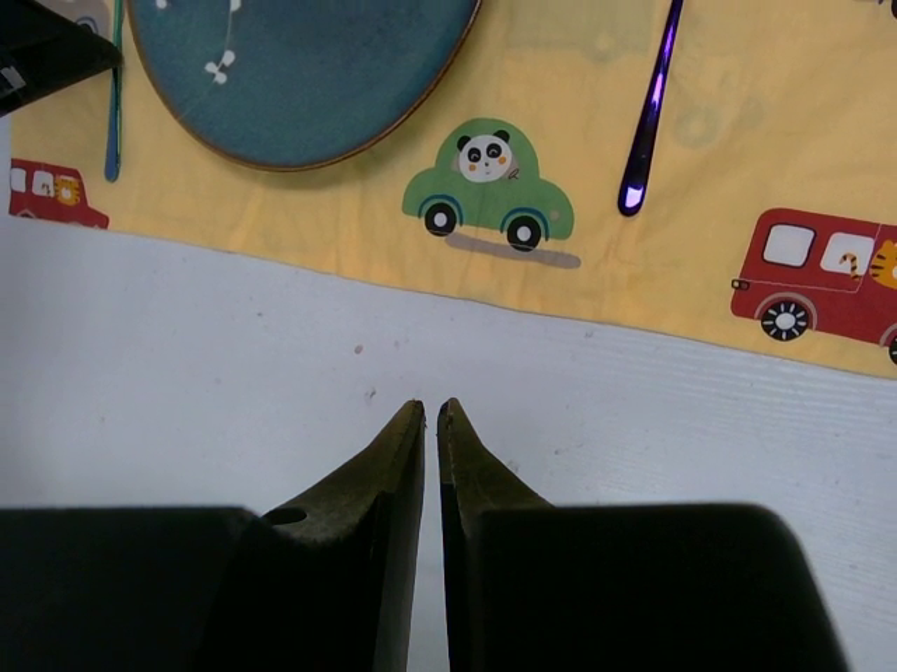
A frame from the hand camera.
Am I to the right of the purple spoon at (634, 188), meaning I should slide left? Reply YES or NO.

NO

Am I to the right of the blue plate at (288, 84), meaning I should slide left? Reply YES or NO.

YES

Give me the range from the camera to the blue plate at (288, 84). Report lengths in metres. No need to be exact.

I'd estimate 0.30 metres.

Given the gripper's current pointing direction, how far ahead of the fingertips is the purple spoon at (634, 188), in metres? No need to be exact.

Around 0.14 metres forward.

